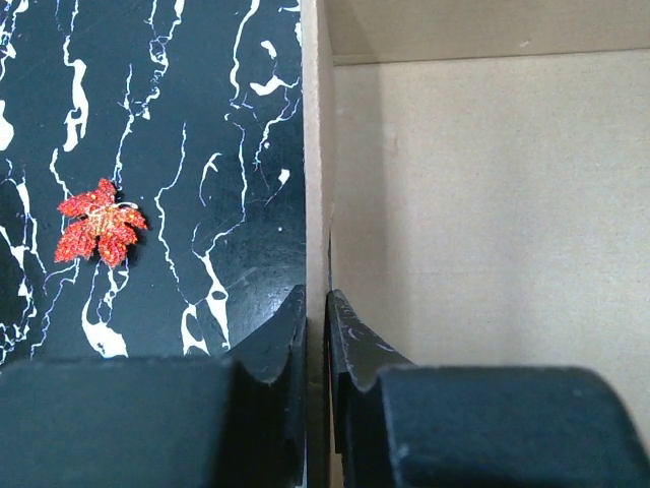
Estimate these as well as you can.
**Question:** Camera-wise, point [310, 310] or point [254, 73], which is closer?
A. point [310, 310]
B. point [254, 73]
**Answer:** A. point [310, 310]

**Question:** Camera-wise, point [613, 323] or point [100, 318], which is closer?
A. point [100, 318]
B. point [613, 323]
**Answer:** B. point [613, 323]

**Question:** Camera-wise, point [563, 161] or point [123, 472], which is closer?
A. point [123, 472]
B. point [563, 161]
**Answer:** A. point [123, 472]

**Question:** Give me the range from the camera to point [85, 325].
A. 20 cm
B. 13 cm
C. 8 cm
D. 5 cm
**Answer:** A. 20 cm

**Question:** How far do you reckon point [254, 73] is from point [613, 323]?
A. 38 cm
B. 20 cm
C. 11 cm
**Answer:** B. 20 cm

